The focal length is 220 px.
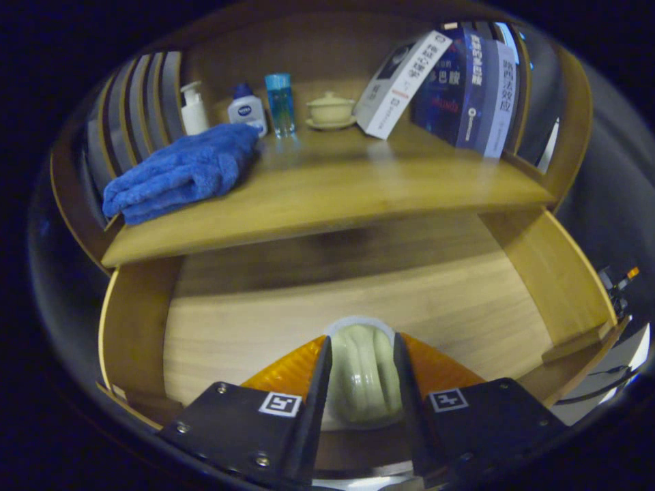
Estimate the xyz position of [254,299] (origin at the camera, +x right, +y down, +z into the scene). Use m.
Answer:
(-0.085, 0.069, 0.240)

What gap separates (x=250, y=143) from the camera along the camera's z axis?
232 millimetres

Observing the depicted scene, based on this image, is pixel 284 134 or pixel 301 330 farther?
pixel 284 134

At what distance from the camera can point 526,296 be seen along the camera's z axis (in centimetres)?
19.5

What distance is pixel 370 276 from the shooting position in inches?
9.64

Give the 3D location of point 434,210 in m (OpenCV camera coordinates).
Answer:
(0.084, -0.033, 0.162)

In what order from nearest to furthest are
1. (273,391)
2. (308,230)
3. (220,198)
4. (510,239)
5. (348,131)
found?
(273,391) → (308,230) → (220,198) → (510,239) → (348,131)

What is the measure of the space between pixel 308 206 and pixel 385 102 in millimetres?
210

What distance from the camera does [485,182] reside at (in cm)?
18.3

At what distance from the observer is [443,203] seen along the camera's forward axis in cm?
16.2

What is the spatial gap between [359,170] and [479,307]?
0.714ft

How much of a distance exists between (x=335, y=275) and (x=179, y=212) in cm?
19.5

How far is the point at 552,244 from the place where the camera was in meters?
0.16

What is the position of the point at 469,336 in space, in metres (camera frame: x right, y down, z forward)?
(0.146, 0.110, 0.181)

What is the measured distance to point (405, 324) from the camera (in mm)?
203

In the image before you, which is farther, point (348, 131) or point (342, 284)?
point (348, 131)

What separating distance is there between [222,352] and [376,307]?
181 mm

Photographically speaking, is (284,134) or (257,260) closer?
(257,260)

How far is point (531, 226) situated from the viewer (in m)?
0.19

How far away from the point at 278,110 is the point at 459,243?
0.37 m

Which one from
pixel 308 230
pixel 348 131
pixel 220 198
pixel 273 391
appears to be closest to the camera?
pixel 273 391

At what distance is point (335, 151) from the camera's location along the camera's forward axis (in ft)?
0.84

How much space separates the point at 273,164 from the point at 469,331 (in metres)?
0.31
